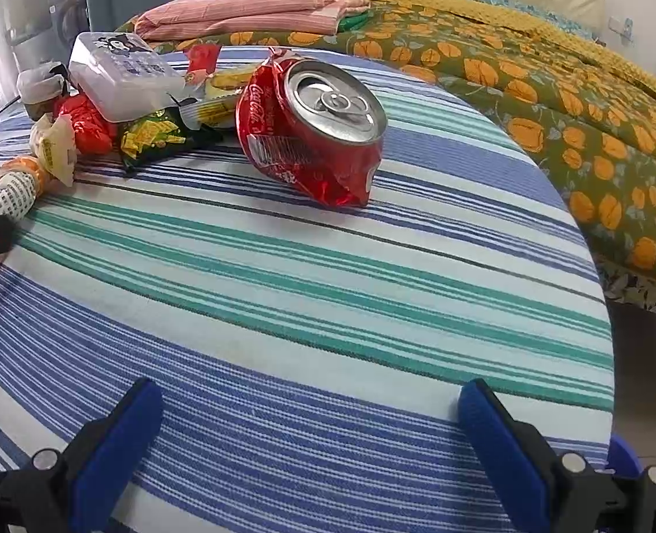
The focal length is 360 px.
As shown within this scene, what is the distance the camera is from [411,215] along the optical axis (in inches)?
7.00

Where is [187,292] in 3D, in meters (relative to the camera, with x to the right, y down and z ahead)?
(-0.057, 0.010, 0.137)

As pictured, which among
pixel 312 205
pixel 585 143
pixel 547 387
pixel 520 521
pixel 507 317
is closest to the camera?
pixel 520 521

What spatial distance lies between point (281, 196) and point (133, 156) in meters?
0.101

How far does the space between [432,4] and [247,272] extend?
3.524 ft

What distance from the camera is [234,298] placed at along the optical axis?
13.6cm

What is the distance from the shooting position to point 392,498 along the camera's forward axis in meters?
0.089

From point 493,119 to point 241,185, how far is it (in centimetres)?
34.1

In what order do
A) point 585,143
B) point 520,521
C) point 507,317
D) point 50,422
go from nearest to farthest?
point 520,521 < point 50,422 < point 507,317 < point 585,143

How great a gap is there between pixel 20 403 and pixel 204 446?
0.083 metres

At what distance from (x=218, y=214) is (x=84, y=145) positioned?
0.105 meters

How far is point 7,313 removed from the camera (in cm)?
11.9

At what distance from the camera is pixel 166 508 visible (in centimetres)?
8.0

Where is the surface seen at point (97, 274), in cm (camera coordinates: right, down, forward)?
(-10.6, 0.2, 14.0)

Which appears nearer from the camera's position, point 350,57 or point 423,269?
point 423,269

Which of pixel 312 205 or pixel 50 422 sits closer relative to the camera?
pixel 50 422

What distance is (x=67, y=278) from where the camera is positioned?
137mm

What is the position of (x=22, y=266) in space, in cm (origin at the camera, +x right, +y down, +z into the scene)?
(-16.4, -0.3, 14.0)

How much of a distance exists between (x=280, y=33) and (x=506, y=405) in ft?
1.672

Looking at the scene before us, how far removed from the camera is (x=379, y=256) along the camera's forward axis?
0.156 meters

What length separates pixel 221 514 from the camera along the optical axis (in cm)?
8.2

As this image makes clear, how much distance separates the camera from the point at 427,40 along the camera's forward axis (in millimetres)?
408
